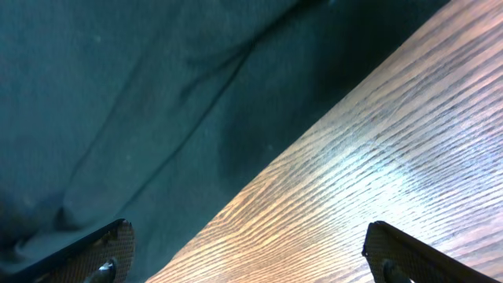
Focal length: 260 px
Q: Relative to the hand, does the black fabric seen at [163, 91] fall on the left or right?
A: left
Q: find the forward offset of the black fabric from the fingertips along the approach axis
[cm] Digits only.
A: 9.4
Q: Homework: in the wrist camera image, how far above or below the gripper axis is the black fabric? [cm] Digits only. Use signs: + is down.
A: -3.1
